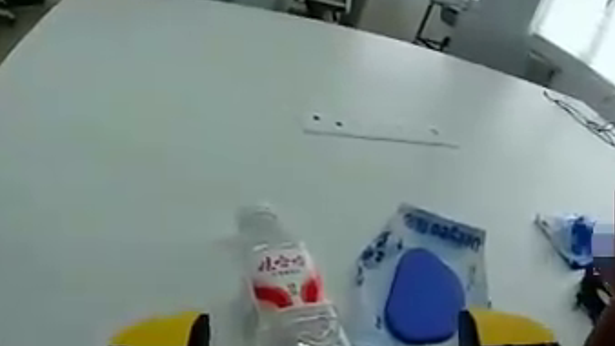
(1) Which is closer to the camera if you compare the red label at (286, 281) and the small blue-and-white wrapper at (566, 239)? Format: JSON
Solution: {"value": "red label"}
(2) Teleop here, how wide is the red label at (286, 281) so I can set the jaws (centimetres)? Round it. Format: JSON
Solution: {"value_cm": 4}
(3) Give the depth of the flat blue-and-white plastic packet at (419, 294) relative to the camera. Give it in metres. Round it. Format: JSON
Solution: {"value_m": 0.31}
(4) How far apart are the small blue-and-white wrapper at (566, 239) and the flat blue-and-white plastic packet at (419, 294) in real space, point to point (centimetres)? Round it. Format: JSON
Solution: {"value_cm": 30}
